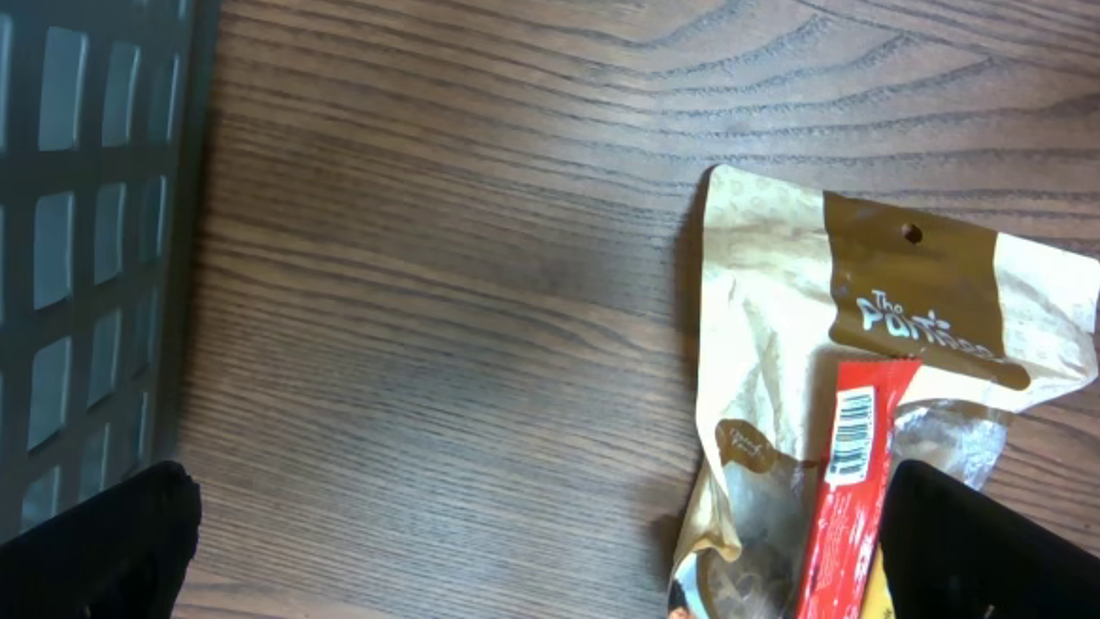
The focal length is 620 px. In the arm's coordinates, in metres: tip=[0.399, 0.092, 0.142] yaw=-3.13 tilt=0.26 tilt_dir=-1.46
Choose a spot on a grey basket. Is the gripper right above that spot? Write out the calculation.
Grey basket: pixel (68, 21)
Going straight down, the gripper lands at: (534, 292)
Offset right in the image ≈ -0.101 m
Offset up in the image ≈ 0.081 m
Image right, in the arm's axes = (cos(yaw), sin(yaw)) = (cos(-3.13), sin(-3.13)) = (-1.000, -0.012)
Image up, in the arm's axes = (-sin(yaw), cos(yaw)) = (0.012, -1.000)
Move = offset right * image right + offset up * image up = -0.101 * (-1.000, -0.012) + 0.081 * (0.012, -1.000) = (0.102, -0.080) m
Target = tip + move = (0.399, 0.092) + (0.102, -0.080) = (0.501, 0.012) m
Length of the move = sqrt(0.102^2 + (-0.080)^2) = 0.130 m
Lined up (within 0.02 m)? 0.130 >= 0.02, so no
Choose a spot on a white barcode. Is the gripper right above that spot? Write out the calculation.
White barcode: pixel (853, 408)
Going straight down, the gripper lands at: (534, 292)
Offset right in the image ≈ 0.105 m
Offset up in the image ≈ -0.026 m
Image right, in the arm's axes = (cos(yaw), sin(yaw)) = (cos(-3.13), sin(-3.13)) = (-1.000, -0.012)
Image up, in the arm's axes = (-sin(yaw), cos(yaw)) = (0.012, -1.000)
Move = offset right * image right + offset up * image up = 0.105 * (-1.000, -0.012) + (-0.026) * (0.012, -1.000) = (-0.105, 0.025) m
Target = tip + move = (0.399, 0.092) + (-0.105, 0.025) = (0.294, 0.117) m
Length of the move = sqrt((-0.105)^2 + 0.025^2) = 0.108 m
Lined up (within 0.02 m)? 0.108 >= 0.02, so no
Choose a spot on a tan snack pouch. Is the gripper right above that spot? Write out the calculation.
Tan snack pouch: pixel (846, 278)
Going straight down, the gripper lands at: (534, 292)
Offset right in the image ≈ 0.110 m
Offset up in the image ≈ 0.012 m
Image right, in the arm's axes = (cos(yaw), sin(yaw)) = (cos(-3.13), sin(-3.13)) = (-1.000, -0.012)
Image up, in the arm's axes = (-sin(yaw), cos(yaw)) = (0.012, -1.000)
Move = offset right * image right + offset up * image up = 0.110 * (-1.000, -0.012) + 0.012 * (0.012, -1.000) = (-0.110, -0.013) m
Target = tip + move = (0.399, 0.092) + (-0.110, -0.013) = (0.289, 0.079) m
Length of the move = sqrt((-0.110)^2 + (-0.013)^2) = 0.111 m
Lined up (within 0.02 m)? 0.111 >= 0.02, so no
